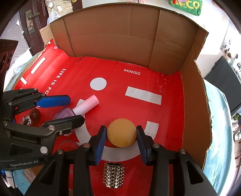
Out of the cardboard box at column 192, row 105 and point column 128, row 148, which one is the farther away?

I'd go with point column 128, row 148.

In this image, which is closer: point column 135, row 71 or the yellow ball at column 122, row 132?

The yellow ball at column 122, row 132 is nearer.

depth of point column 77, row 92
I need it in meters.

Its depth is about 0.160 meters.

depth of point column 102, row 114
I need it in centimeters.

Close to 14.1 centimeters.

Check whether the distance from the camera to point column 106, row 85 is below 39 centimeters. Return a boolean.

True

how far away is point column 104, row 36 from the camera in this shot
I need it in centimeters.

15.2 centimeters or so.

